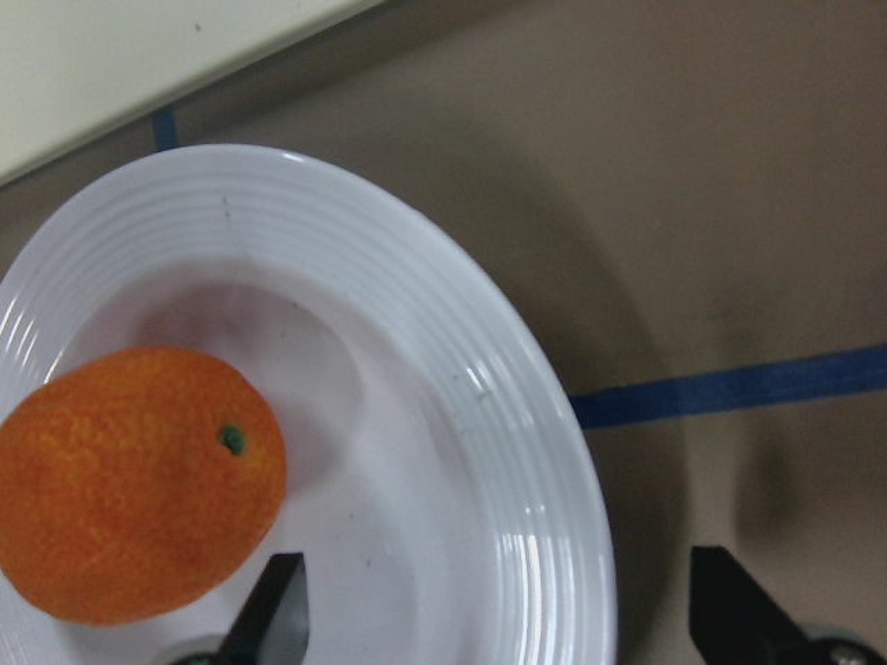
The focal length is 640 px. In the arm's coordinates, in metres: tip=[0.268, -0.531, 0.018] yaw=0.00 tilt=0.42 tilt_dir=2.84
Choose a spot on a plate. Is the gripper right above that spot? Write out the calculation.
Plate: at (445, 516)
Where the gripper would land: (493, 564)
Error right in the image: about -0.016 m
Error up in the image: about 0.009 m
Image right, in the arm's axes = (cos(yaw), sin(yaw)) = (cos(0.00), sin(0.00)) = (1.000, 0.000)
Image up, in the arm's axes = (-sin(yaw), cos(yaw)) = (0.000, 1.000)
Move = error right * image right + error up * image up = -0.016 * (1.000, 0.000) + 0.009 * (0.000, 1.000) = (-0.016, 0.009) m
Target = tip + move = (0.268, -0.531) + (-0.016, 0.009) = (0.252, -0.522) m
Distance to move = sqrt((-0.016)^2 + 0.009^2) = 0.018 m
Lined up (within 0.02 m)? 0.018 < 0.02, so yes
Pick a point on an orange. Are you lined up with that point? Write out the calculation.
Orange: at (143, 463)
Where the gripper would land: (493, 564)
Error right in the image: about -0.071 m
Error up in the image: about 0.029 m
Image right, in the arm's axes = (cos(yaw), sin(yaw)) = (cos(0.00), sin(0.00)) = (1.000, 0.000)
Image up, in the arm's axes = (-sin(yaw), cos(yaw)) = (0.000, 1.000)
Move = error right * image right + error up * image up = -0.071 * (1.000, 0.000) + 0.029 * (0.000, 1.000) = (-0.071, 0.029) m
Target = tip + move = (0.268, -0.531) + (-0.071, 0.029) = (0.197, -0.502) m
Distance to move = sqrt((-0.071)^2 + 0.029^2) = 0.077 m
Lined up (within 0.02 m)? 0.077 >= 0.02, so no
